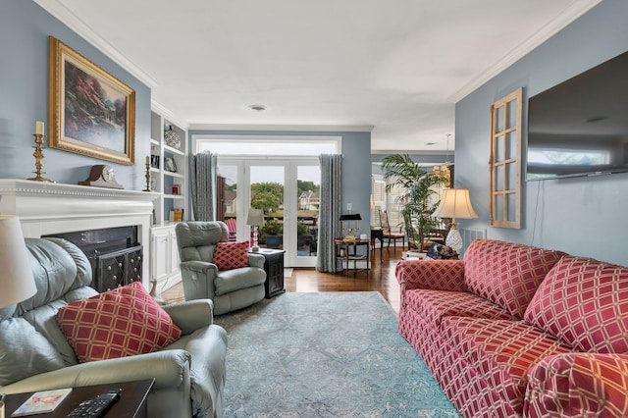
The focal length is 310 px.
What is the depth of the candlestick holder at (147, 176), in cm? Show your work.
Endpoints: (147, 157), (147, 192)
True span ≈ 40.6 cm
Apparent span = 192 − 157 = 35 px
Depth = focal length × true span ÷ apparent span = 310 × 40.6 ÷ 35 = 359.6 cm
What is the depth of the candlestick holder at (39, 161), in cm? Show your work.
Endpoints: (42, 134), (36, 181)
True span ≈ 32.2 cm
Apparent span = √((42 − 36)² + (181 − 134)²) = 47 px
Depth = focal length × true span ÷ apparent span = 310 × 32.2 ÷ 47 = 212.4 cm
